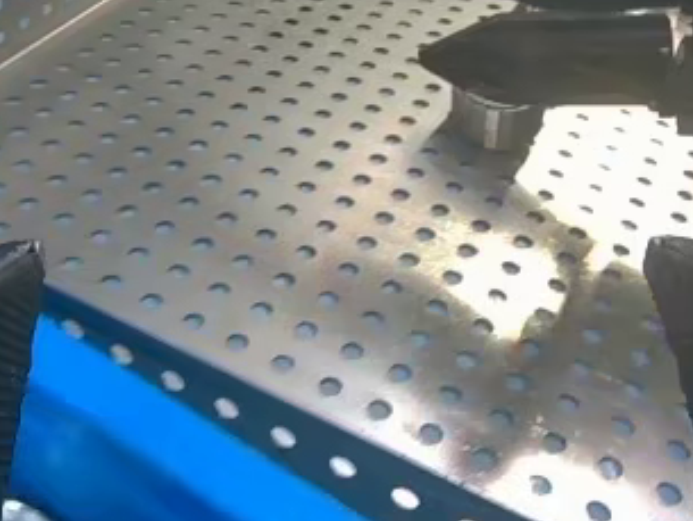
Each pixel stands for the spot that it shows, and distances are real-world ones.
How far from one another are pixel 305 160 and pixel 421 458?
0.428ft

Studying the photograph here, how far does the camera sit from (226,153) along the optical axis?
1.073ft

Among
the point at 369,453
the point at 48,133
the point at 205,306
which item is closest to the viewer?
the point at 369,453

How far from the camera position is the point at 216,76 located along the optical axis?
366 millimetres

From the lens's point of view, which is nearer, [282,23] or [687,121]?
[687,121]

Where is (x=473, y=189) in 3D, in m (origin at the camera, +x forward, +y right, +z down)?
(0.327, 0.045, -0.025)

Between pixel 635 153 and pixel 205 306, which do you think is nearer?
pixel 205 306

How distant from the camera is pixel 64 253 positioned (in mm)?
276

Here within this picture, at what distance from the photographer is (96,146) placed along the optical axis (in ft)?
1.05

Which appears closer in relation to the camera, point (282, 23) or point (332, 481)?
point (332, 481)

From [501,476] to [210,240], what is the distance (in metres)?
0.12

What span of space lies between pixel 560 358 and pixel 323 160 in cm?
11.3

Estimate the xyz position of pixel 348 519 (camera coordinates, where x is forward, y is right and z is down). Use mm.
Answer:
(154, 0, 43)

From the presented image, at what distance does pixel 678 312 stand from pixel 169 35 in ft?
1.06

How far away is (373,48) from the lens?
15.78 inches

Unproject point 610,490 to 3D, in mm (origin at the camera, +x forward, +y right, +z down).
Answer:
(238, 65, 57)

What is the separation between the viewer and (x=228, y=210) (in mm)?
302

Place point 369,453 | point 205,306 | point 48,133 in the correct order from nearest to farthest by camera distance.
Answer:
point 369,453 → point 205,306 → point 48,133

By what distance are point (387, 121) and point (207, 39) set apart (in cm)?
9.4

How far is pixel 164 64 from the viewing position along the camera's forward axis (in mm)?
367

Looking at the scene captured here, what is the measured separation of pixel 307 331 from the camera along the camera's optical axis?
0.27 meters

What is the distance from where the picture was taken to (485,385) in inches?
10.18

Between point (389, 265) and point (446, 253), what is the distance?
20mm
